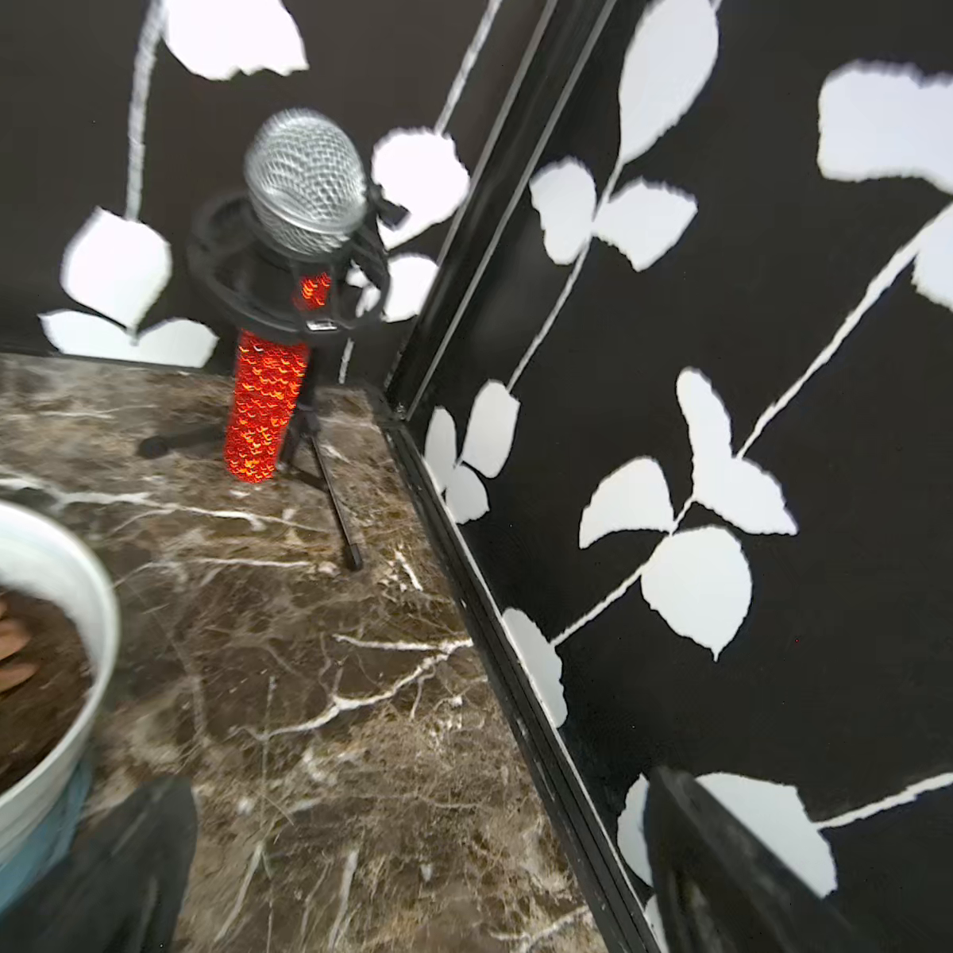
Q: What left-right shift would put the TCP in line with the black tripod stand seen at [305, 428] (centimeters)? No need to be exact. Don't use digits.
A: Nine centimetres to the left
Q: I need the approach-axis distance from the fingertips to the black tripod stand seen at [305, 428]. Measure in centimeters. No need to be exact. Don't use digits.
A: Thirty-two centimetres
